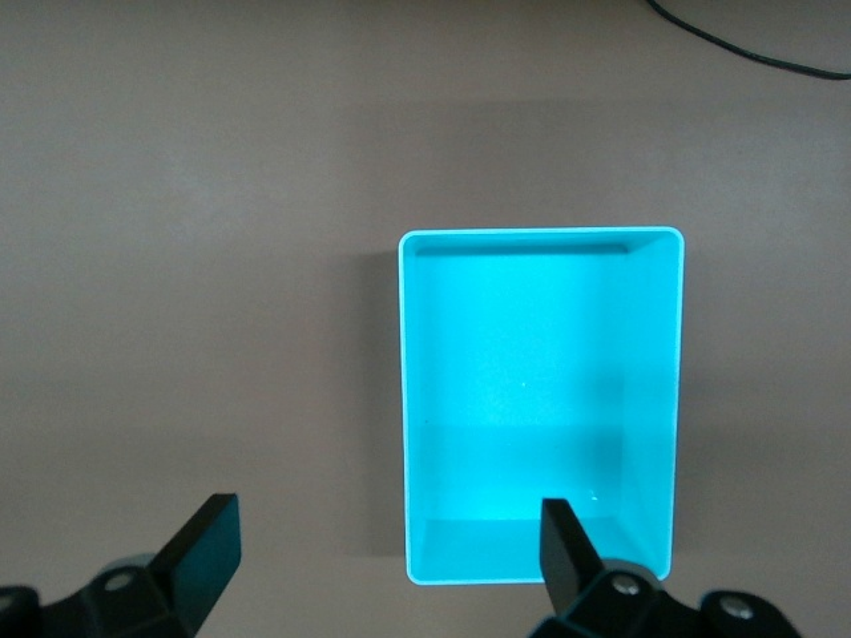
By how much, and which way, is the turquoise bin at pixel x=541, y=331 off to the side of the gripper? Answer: For the turquoise bin at pixel x=541, y=331: 13.3 cm right.
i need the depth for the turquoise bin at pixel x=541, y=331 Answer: Estimated at 54.0 cm.
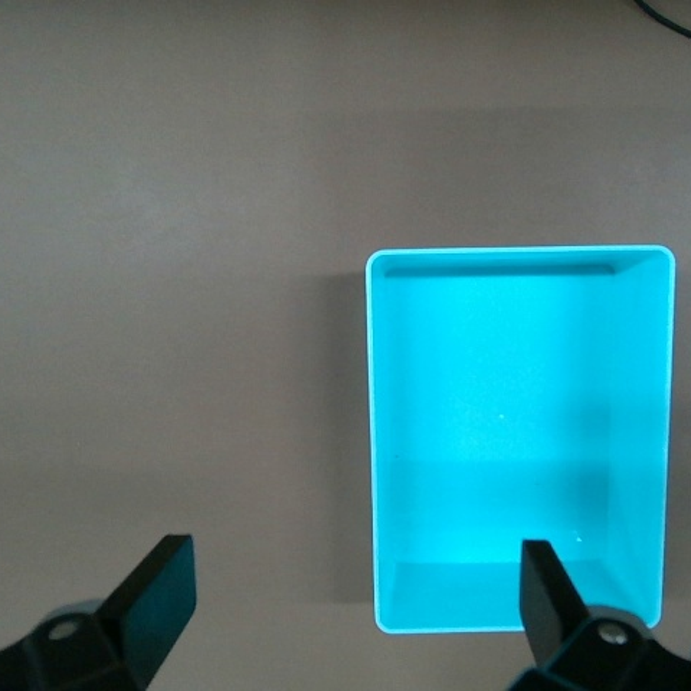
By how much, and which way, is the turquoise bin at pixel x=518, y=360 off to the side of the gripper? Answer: For the turquoise bin at pixel x=518, y=360: 13.0 cm right.
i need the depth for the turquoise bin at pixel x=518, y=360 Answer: Estimated at 54.0 cm.
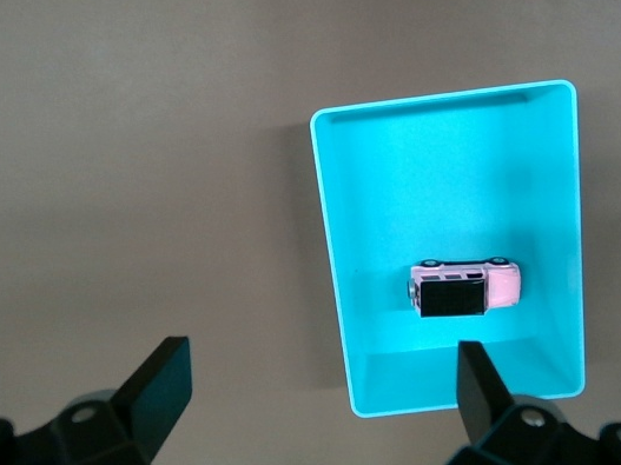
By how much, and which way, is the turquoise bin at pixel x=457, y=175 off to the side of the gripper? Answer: For the turquoise bin at pixel x=457, y=175: 12.9 cm right.
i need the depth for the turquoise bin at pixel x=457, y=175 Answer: Estimated at 52.2 cm.
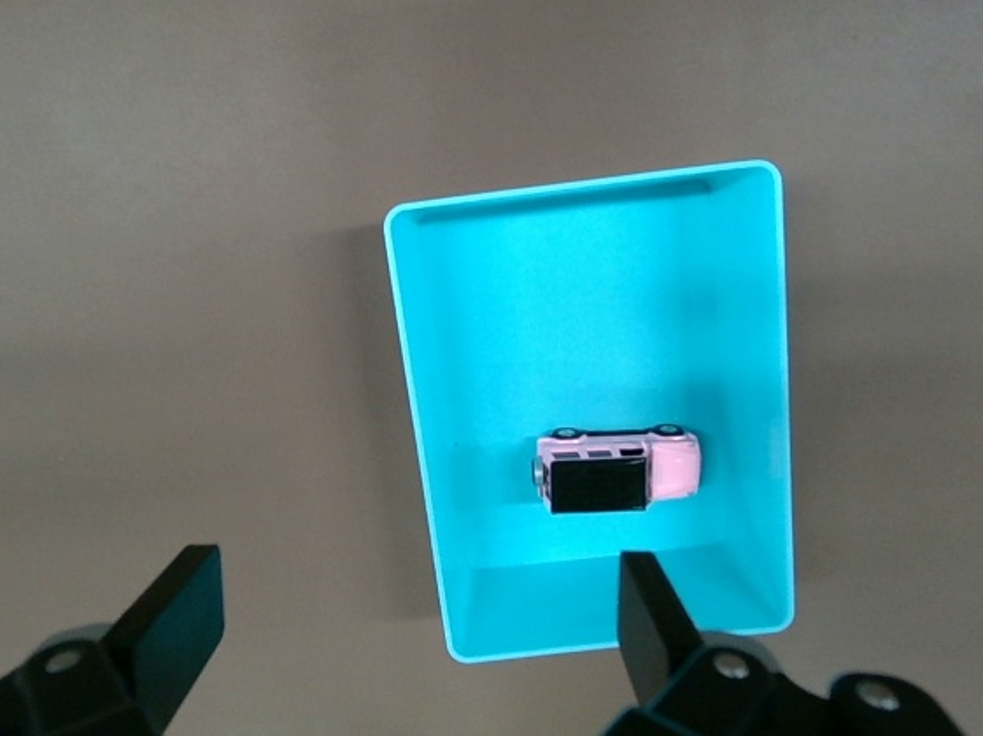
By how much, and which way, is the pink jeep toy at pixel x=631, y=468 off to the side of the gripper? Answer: For the pink jeep toy at pixel x=631, y=468: 12.8 cm right.
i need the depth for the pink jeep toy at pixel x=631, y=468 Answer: Estimated at 48.2 cm.
